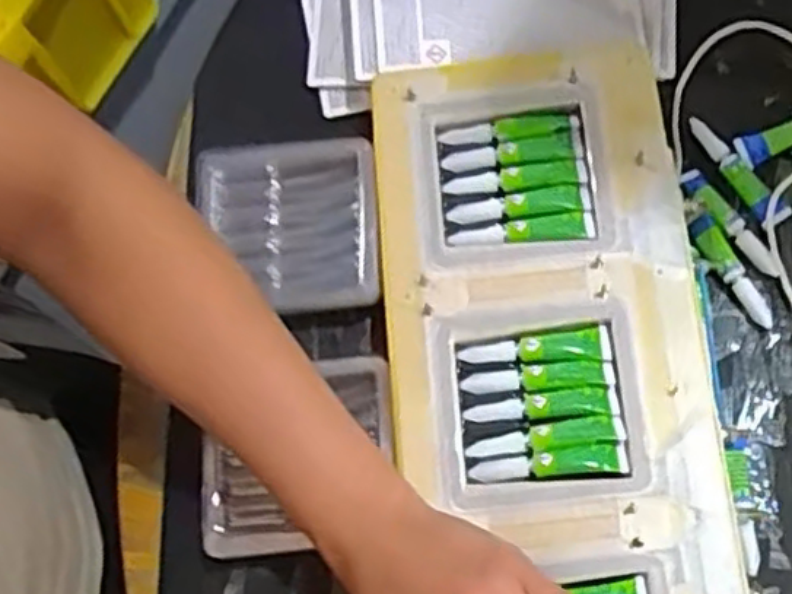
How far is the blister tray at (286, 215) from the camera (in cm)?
52.0
